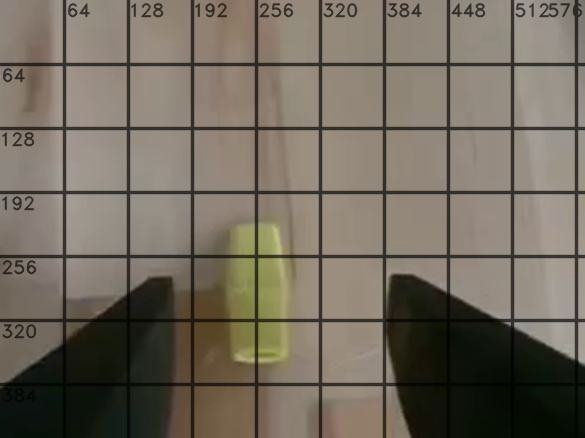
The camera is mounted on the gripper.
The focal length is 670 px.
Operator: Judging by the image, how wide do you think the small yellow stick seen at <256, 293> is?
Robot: 0.011 m
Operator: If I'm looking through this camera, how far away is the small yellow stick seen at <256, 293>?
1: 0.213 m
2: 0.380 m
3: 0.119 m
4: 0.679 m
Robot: 3
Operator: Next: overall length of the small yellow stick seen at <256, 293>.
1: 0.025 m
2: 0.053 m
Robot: 1
